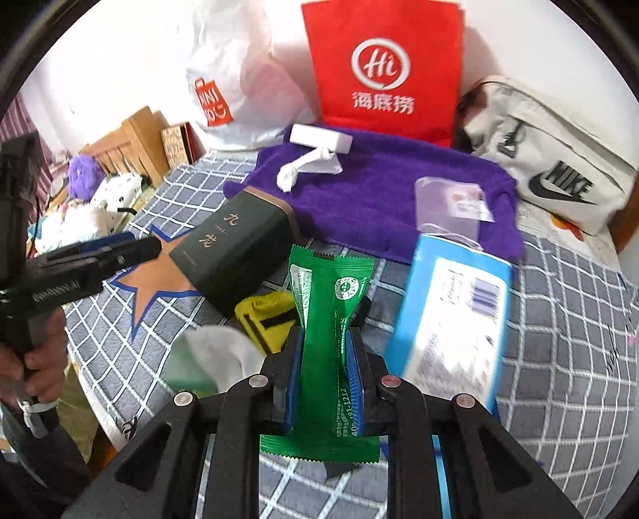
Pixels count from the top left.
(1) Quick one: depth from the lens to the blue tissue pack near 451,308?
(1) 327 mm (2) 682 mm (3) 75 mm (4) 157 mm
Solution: (4)
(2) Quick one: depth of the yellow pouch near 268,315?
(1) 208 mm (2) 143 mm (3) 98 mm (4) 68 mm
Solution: (1)
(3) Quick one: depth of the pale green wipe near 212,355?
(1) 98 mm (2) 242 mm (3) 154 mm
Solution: (3)
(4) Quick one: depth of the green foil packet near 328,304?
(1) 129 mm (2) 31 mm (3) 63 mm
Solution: (1)
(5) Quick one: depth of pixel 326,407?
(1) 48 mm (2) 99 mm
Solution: (2)
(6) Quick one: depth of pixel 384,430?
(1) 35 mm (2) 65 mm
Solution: (2)
